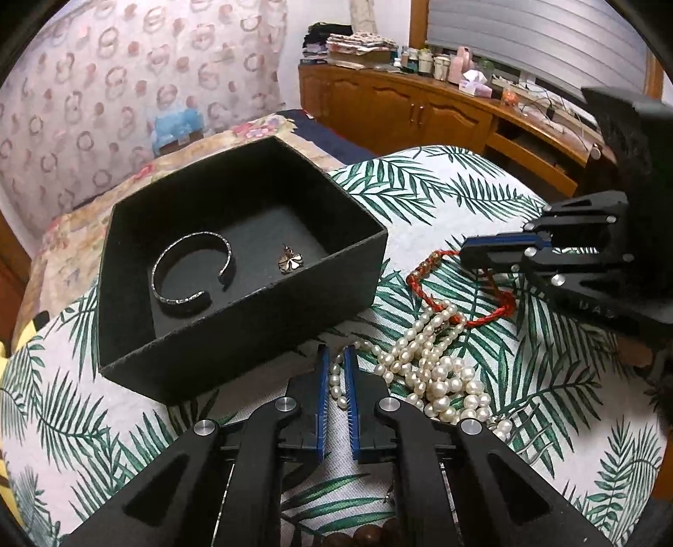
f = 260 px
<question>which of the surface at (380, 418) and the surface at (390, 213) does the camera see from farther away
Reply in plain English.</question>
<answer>Of the surface at (380, 418) and the surface at (390, 213), the one with the larger depth is the surface at (390, 213).</answer>
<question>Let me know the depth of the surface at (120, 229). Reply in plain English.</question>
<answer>The surface at (120, 229) is at a depth of 125 millimeters.</answer>
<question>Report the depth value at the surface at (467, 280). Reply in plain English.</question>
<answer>Seen from the camera, the surface at (467, 280) lies at a depth of 160 millimeters.</answer>
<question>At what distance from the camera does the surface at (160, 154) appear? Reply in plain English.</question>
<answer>The distance between the lens and the surface at (160, 154) is 1264 millimeters.</answer>
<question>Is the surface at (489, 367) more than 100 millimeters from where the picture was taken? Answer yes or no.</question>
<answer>Yes.</answer>
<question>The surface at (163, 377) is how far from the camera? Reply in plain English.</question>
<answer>The depth of the surface at (163, 377) is 85 millimeters.</answer>
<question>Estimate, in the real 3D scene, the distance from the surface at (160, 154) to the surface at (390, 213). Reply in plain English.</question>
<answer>As the crow flies, the surface at (160, 154) to the surface at (390, 213) is 1725 millimeters.</answer>
